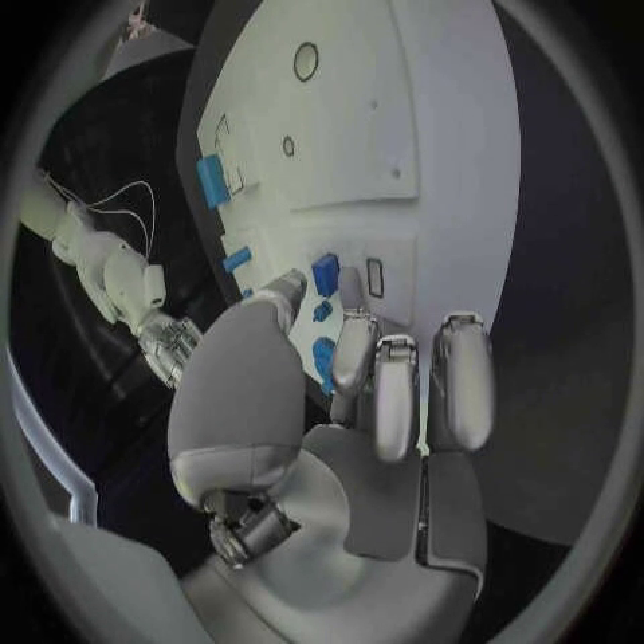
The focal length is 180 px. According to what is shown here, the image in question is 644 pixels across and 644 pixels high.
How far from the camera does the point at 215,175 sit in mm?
190

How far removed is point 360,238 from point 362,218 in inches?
0.43

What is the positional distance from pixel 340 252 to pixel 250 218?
143 mm

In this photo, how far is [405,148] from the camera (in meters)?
0.067

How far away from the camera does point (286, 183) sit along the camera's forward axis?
0.130 meters

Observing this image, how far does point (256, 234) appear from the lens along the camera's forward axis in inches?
7.95

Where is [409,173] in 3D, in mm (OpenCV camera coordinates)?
(42, -58, 72)

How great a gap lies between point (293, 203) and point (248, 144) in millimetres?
78

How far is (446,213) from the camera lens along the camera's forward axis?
0.241 feet

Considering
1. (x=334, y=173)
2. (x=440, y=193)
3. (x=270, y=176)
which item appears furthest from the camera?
(x=270, y=176)

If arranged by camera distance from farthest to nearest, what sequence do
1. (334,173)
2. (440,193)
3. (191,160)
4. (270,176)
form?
1. (191,160)
2. (270,176)
3. (334,173)
4. (440,193)

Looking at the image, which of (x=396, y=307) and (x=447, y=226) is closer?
(x=447, y=226)

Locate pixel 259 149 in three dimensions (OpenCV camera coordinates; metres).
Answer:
(-0.059, -0.127, 0.131)

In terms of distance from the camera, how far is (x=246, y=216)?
208mm

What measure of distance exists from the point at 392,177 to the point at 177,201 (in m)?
0.668

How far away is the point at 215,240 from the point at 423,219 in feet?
1.455

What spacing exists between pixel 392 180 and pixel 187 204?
2.151 feet

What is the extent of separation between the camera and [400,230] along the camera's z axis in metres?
0.094

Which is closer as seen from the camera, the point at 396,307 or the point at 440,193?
the point at 440,193

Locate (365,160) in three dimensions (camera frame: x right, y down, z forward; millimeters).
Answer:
(23, -70, 82)

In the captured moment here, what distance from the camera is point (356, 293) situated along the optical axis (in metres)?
0.124

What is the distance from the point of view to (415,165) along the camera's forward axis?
0.069 meters

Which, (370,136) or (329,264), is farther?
(329,264)
